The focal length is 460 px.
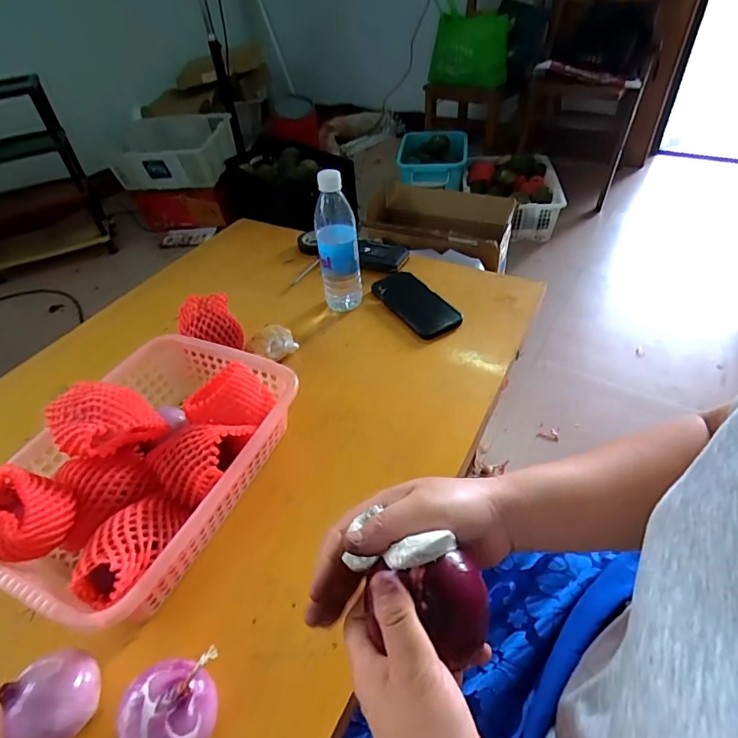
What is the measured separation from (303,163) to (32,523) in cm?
172.0

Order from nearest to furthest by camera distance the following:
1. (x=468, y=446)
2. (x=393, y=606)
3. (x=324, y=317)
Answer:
1. (x=393, y=606)
2. (x=468, y=446)
3. (x=324, y=317)

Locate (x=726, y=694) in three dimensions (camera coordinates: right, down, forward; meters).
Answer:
(0.121, 0.110, 0.157)

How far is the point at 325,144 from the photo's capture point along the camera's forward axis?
243.8 centimetres

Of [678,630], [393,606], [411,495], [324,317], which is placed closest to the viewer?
[678,630]

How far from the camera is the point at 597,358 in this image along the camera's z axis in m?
1.25

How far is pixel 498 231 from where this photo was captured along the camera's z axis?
1254mm

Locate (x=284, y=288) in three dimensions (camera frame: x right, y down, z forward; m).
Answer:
(-0.148, -0.141, 0.816)

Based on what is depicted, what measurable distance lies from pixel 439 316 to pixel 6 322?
151.6 centimetres

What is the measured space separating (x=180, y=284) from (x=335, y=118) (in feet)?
7.09

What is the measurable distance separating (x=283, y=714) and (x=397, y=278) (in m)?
0.60

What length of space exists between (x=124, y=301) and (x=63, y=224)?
1.29 metres

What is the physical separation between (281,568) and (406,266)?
524 mm

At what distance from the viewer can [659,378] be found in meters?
1.20

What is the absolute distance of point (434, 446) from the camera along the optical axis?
0.58 metres

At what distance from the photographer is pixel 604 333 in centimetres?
128.4

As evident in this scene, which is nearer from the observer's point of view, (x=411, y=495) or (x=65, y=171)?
(x=411, y=495)

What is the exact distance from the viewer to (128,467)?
491 mm

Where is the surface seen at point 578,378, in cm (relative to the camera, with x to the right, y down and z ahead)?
(55.1, 2.4, 121.9)

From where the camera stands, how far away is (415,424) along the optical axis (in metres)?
0.60

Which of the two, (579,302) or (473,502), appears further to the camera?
(579,302)

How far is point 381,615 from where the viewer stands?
24.9 centimetres

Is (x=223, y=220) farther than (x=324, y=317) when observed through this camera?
Yes
